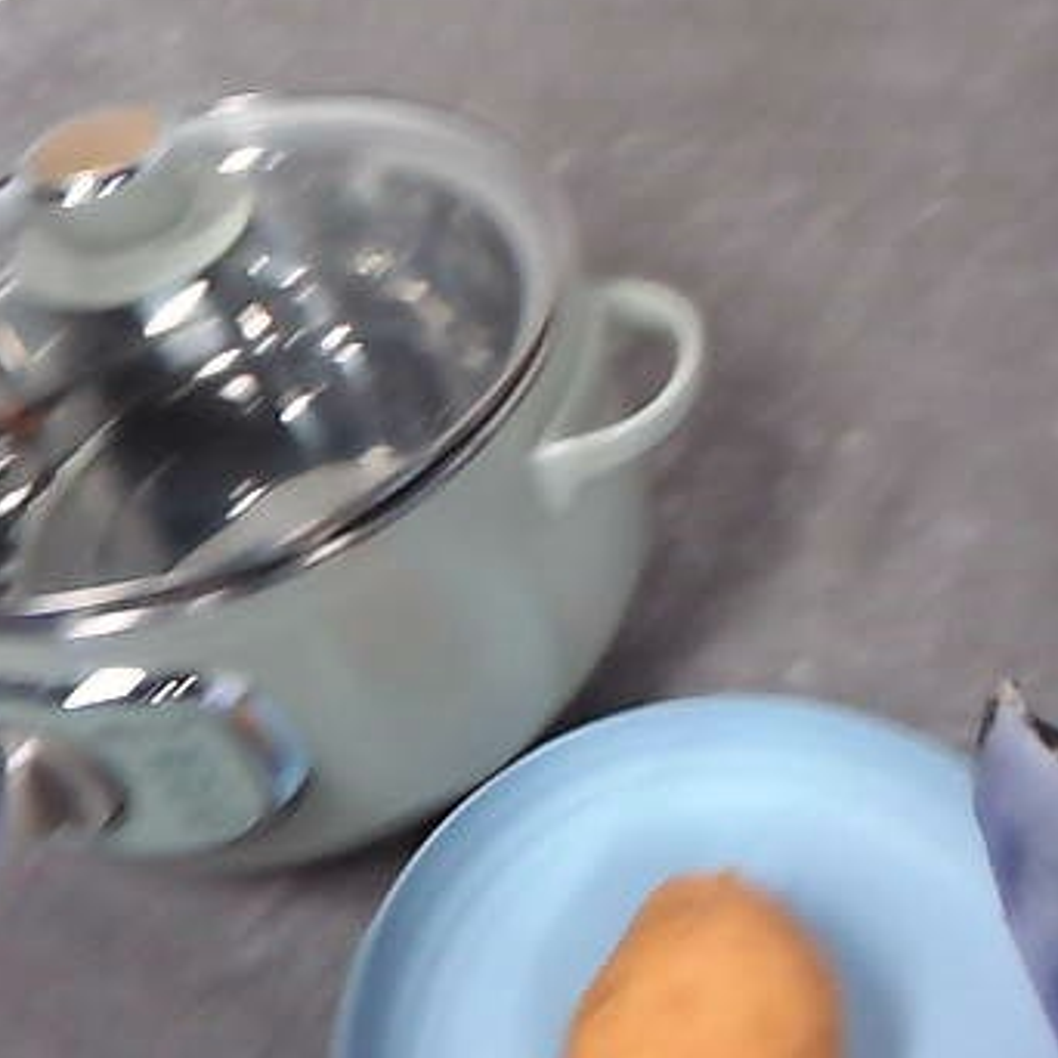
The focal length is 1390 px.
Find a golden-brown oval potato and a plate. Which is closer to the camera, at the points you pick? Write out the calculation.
Golden-brown oval potato: pixel (706, 1025), depth ≈ 31.1 cm
Plate: pixel (836, 808), depth ≈ 39.8 cm
Comparison: 31.1 < 39.8
Closer to the camera: golden-brown oval potato
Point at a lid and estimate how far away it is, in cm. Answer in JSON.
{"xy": [150, 369], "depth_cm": 50.6}
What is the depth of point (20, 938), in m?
0.436
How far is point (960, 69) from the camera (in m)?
0.660
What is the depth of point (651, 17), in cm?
77.0
